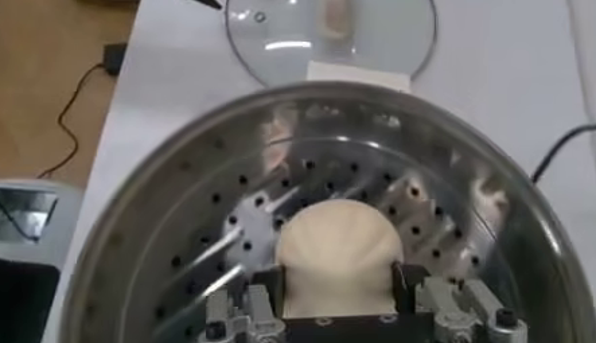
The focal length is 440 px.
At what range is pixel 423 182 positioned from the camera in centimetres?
34.0

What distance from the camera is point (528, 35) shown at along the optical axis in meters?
0.585

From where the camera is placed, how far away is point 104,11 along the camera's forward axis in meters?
1.560

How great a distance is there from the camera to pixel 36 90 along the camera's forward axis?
4.665ft

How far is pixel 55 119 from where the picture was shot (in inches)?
54.41

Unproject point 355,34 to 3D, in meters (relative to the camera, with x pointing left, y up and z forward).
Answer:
(-0.075, 0.176, 0.569)

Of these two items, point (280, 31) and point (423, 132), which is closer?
point (423, 132)

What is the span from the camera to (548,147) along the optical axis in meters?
0.527

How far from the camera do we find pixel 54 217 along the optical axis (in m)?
1.024

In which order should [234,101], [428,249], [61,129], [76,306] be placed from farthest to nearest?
[61,129]
[428,249]
[234,101]
[76,306]

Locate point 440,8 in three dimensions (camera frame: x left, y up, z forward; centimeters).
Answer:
(-19.5, 22.2, 59.7)

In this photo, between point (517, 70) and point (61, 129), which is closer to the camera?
point (517, 70)

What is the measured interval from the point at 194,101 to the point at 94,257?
318 mm

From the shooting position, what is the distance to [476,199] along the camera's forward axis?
0.311 m

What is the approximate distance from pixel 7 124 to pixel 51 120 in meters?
0.129

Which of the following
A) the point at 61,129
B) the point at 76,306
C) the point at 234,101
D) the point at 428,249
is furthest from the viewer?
the point at 61,129

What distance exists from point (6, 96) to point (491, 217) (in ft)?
5.070

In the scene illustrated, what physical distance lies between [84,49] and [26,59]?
7.10 inches

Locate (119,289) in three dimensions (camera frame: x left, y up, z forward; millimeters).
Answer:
(119, -79, 299)

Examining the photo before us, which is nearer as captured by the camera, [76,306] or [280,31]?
[76,306]

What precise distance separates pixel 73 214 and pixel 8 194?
0.161 meters

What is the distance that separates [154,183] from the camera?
11.48 inches

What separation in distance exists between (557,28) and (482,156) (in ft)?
1.396
